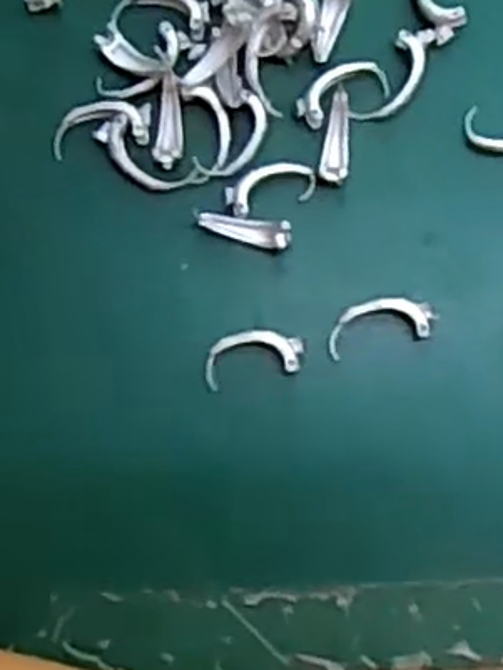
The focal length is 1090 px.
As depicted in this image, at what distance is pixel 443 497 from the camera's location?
239 millimetres

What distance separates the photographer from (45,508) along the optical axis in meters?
0.240

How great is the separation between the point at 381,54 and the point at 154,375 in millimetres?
87

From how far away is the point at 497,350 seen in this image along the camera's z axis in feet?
0.794

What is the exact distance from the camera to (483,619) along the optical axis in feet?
0.766

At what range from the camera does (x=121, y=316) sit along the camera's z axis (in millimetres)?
241

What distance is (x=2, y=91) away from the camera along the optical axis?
24.5cm

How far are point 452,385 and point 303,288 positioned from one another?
0.128 feet

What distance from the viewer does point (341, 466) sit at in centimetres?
23.9

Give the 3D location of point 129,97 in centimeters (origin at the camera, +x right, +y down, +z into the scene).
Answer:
(-2.7, -5.3, 24.2)

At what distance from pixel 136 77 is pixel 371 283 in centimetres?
6.9

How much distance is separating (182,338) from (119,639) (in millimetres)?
66

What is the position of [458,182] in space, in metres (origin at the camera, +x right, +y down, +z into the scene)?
(0.046, -0.034, 0.243)

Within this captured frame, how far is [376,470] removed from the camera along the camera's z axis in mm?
240

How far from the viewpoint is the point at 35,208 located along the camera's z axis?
24.5cm

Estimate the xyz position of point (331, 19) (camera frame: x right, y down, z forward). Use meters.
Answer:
(0.018, -0.070, 0.243)

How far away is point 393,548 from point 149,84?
0.115m
